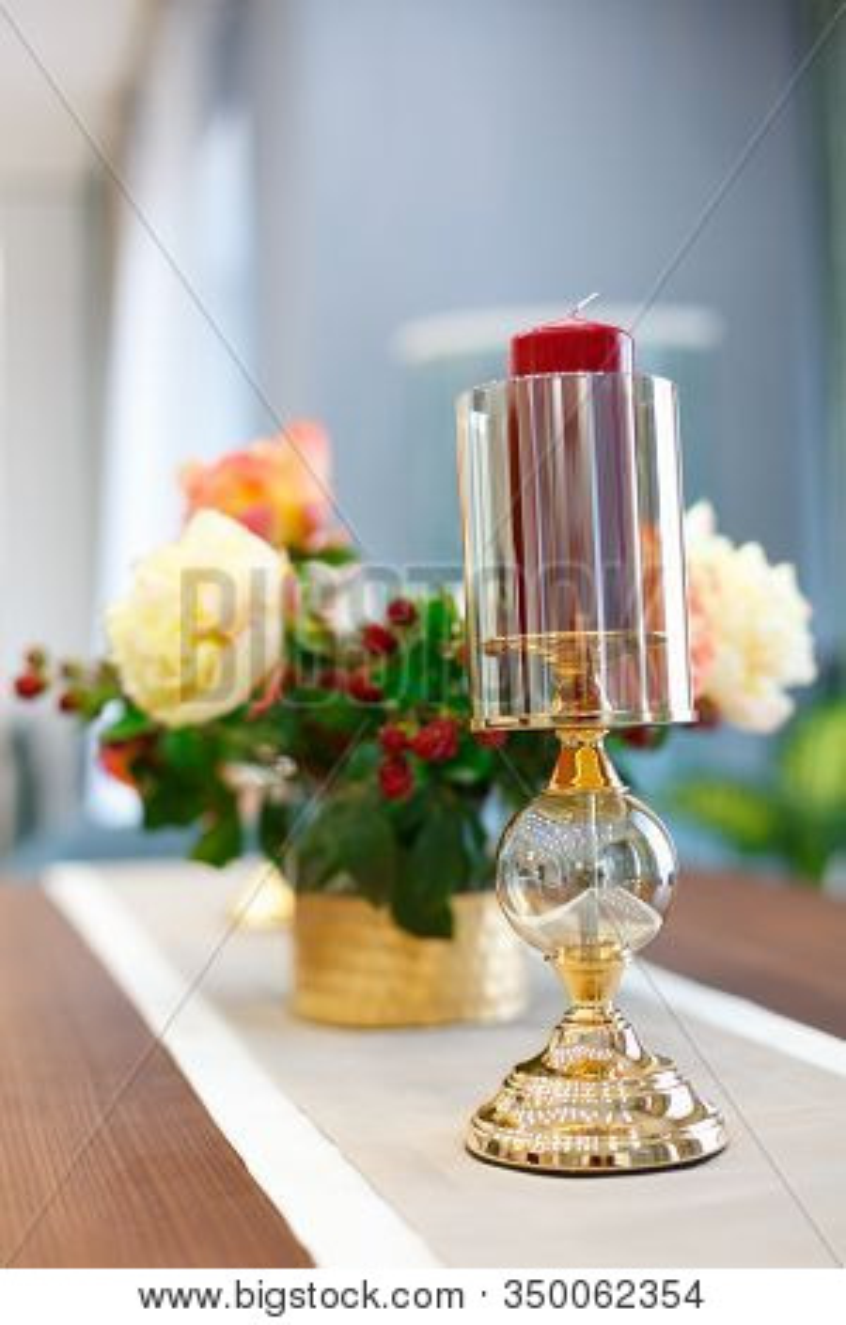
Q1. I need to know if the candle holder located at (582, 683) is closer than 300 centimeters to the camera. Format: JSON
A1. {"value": true}

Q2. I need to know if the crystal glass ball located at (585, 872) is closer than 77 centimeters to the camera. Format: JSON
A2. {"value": false}

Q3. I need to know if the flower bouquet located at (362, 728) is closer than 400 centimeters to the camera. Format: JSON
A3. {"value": true}

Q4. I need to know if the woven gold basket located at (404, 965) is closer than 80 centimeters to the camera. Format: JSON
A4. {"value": false}

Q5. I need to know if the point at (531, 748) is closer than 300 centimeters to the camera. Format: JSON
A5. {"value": true}

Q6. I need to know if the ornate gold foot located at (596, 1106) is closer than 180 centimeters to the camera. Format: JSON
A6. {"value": true}

